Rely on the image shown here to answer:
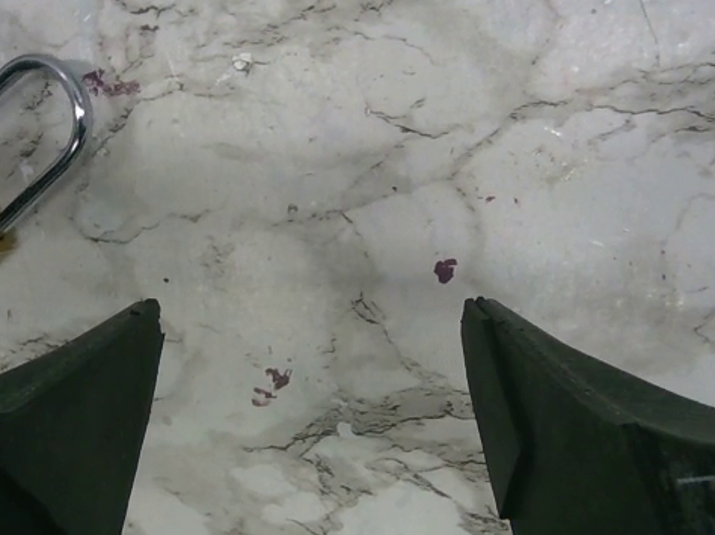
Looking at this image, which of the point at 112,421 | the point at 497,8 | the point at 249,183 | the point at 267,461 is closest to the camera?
the point at 112,421

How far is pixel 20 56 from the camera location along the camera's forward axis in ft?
0.720

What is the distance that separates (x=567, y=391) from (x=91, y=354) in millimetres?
83

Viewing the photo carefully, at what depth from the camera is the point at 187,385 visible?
0.244 metres

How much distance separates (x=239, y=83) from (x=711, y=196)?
0.168m

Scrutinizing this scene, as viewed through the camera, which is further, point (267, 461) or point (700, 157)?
point (267, 461)

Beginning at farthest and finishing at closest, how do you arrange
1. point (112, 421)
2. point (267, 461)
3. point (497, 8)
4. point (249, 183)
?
point (267, 461), point (249, 183), point (497, 8), point (112, 421)

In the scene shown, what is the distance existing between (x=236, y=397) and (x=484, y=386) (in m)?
0.127

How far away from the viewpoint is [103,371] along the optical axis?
0.114m

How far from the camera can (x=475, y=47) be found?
0.198m

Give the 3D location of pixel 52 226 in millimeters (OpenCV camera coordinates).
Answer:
(-125, -17, 236)

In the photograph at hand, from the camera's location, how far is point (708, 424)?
74 mm

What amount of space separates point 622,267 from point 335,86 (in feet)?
0.390

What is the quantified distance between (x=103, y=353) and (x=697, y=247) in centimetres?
19.0

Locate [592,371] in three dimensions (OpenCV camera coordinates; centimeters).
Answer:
(3.8, 1.7, 9.8)

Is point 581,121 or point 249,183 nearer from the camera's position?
point 581,121

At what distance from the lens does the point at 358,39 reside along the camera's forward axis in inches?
7.99

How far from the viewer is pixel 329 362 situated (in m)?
0.232

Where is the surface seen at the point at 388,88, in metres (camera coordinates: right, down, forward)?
(0.011, -0.063, 0.205)

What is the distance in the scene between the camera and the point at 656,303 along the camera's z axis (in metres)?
0.210

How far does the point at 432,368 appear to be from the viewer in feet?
0.745

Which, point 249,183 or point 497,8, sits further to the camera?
point 249,183

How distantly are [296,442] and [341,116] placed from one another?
0.428 feet
